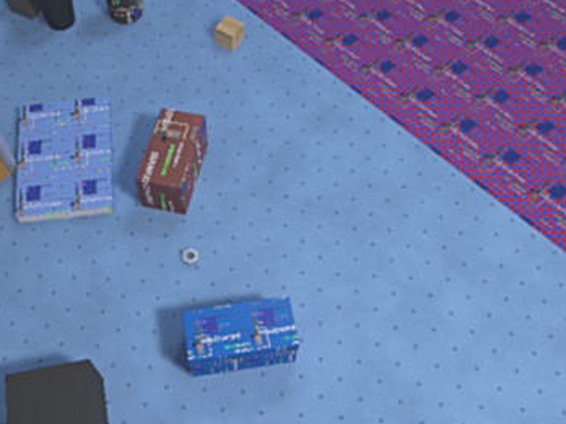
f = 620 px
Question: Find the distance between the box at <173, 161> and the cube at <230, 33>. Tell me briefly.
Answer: The distance is about 11.2 in.

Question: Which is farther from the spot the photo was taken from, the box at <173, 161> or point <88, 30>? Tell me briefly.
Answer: Point <88, 30> is further away.

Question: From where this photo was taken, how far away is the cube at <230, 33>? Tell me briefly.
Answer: About 39.9 in from the camera.

